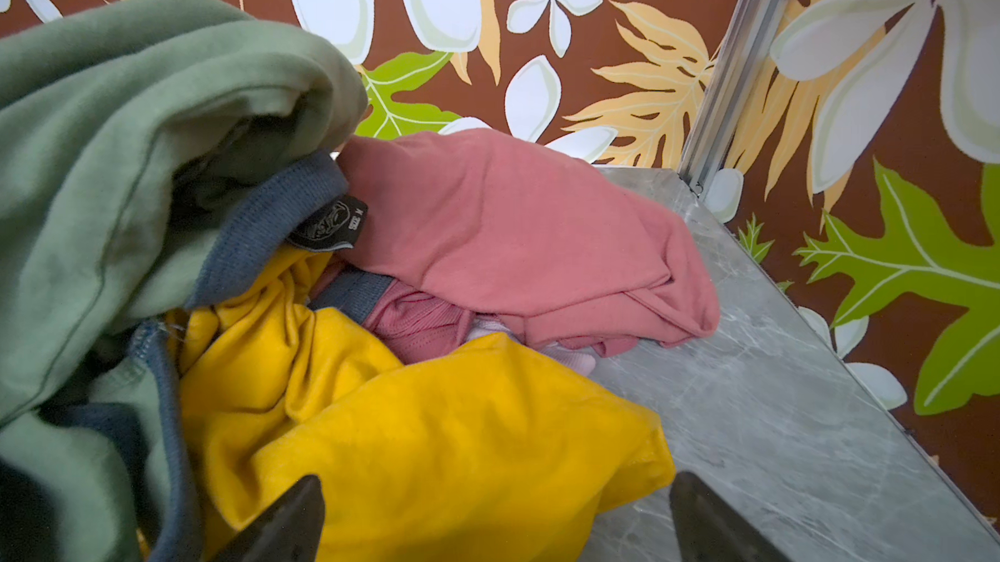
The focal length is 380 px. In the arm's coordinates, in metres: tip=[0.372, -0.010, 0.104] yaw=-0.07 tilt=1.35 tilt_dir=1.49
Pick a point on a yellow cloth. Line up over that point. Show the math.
Yellow cloth: pixel (471, 455)
Spot straight below the gripper: (485, 554)
Offset right in the picture ≈ -0.006 m
Offset up in the picture ≈ 0.026 m
Picture right, in the arm's axes = (cos(yaw), sin(yaw)) = (cos(-0.07), sin(-0.07)) = (0.998, -0.070)
Picture up, in the arm's axes = (-sin(yaw), cos(yaw)) = (0.070, 0.998)
Move = offset right × picture right + offset up × picture up = -0.006 × (0.998, -0.070) + 0.026 × (0.070, 0.998) = (-0.004, 0.026) m
Goal = tip + move = (0.372, -0.010) + (-0.004, 0.026) = (0.368, 0.016) m
Distance to move = √((-0.004)² + 0.026²) = 0.026 m
Lined up before the move (within 0.02 m)? 0.026 ≥ 0.02, so no
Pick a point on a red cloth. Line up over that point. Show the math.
Red cloth: pixel (501, 225)
Spot straight below the gripper: (485, 554)
Offset right in the picture ≈ 0.008 m
Offset up in the picture ≈ 0.156 m
Picture right, in the arm's axes = (cos(yaw), sin(yaw)) = (cos(-0.07), sin(-0.07)) = (0.998, -0.070)
Picture up, in the arm's axes = (-sin(yaw), cos(yaw)) = (0.070, 0.998)
Move = offset right × picture right + offset up × picture up = 0.008 × (0.998, -0.070) + 0.156 × (0.070, 0.998) = (0.019, 0.155) m
Goal = tip + move = (0.372, -0.010) + (0.019, 0.155) = (0.391, 0.145) m
Distance to move = √(0.019² + 0.155²) = 0.156 m
Lined up before the move (within 0.02 m)? 0.156 ≥ 0.02, so no
